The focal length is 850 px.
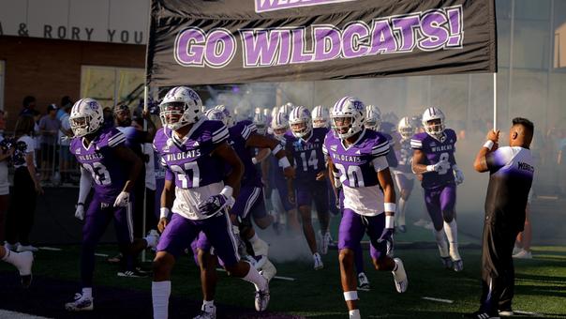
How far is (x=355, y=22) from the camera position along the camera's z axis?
8945 mm

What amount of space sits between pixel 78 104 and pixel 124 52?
14555 mm

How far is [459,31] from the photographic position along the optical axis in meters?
8.14

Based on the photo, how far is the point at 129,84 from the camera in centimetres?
2205

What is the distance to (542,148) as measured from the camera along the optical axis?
2136 centimetres

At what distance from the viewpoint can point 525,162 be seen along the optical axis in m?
6.90

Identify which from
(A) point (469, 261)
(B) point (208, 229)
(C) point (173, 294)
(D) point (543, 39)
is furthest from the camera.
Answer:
(D) point (543, 39)

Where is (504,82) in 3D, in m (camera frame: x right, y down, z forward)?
(6.75, -2.36, 25.81)

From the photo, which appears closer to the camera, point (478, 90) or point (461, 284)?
point (461, 284)

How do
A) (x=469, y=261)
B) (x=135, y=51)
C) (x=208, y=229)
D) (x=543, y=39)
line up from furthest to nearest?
(x=543, y=39) > (x=135, y=51) > (x=469, y=261) > (x=208, y=229)

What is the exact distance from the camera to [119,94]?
21984mm

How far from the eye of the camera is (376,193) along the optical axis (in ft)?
23.8

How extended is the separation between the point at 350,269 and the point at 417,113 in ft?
55.0

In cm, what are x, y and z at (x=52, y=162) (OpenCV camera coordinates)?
(-418, 6, 1534)

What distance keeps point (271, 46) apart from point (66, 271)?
3.40 m

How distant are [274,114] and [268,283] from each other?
21.2 ft

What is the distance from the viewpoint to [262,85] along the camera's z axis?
74.6 feet

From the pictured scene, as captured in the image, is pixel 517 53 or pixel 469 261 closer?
pixel 469 261

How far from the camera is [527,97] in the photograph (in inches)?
1007

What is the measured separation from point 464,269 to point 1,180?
549cm

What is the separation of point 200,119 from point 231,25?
11.0 ft

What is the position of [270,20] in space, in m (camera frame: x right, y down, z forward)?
(-0.14, -1.57, 9.59)
